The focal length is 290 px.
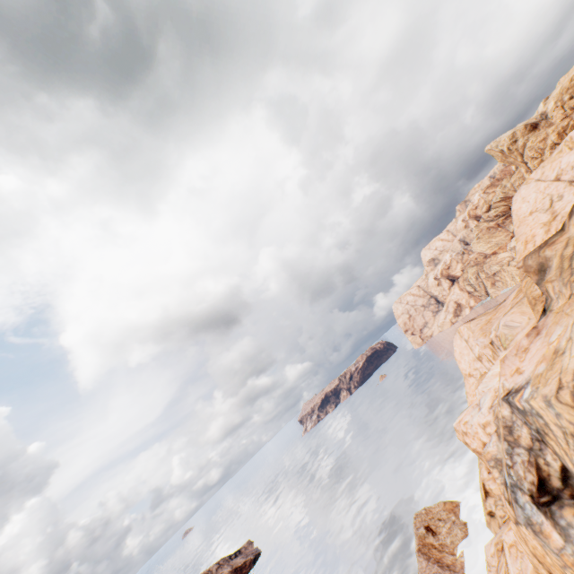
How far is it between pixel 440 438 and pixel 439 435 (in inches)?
64.3

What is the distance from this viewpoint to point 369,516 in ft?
197

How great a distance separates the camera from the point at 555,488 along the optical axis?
10766mm

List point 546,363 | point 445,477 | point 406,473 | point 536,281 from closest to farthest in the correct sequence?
point 546,363, point 536,281, point 445,477, point 406,473

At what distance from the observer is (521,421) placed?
38.8ft

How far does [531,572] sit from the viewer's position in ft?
63.9

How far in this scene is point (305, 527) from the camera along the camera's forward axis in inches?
3142

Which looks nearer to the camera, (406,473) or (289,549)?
(406,473)

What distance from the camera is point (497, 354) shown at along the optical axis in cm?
3081

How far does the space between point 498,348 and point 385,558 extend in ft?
136

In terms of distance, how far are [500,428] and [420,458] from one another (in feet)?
206

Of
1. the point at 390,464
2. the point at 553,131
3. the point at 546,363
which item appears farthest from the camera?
the point at 553,131

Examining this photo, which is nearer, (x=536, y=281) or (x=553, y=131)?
(x=536, y=281)

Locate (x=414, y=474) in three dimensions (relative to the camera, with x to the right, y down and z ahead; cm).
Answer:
(2666, 3920, 5988)

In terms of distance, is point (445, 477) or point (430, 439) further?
point (430, 439)

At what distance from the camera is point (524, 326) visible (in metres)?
25.4

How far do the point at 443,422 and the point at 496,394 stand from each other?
64452 mm

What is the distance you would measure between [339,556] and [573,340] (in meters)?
69.3

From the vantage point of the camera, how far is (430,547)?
3953cm

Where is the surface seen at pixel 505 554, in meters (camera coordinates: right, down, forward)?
(17.61, 21.59, 23.14)

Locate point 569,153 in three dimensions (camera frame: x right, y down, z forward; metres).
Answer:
(27.50, -12.94, 27.89)

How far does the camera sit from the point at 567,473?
10.5m

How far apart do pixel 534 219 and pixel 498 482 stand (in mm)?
27294
